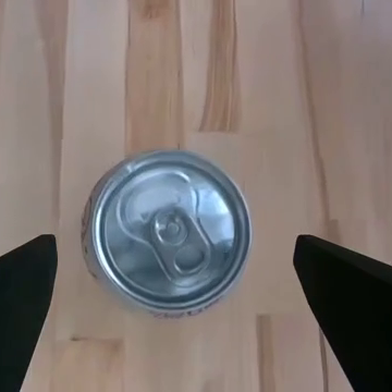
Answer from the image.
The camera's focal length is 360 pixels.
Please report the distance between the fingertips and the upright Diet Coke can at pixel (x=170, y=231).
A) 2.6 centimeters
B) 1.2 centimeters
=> B
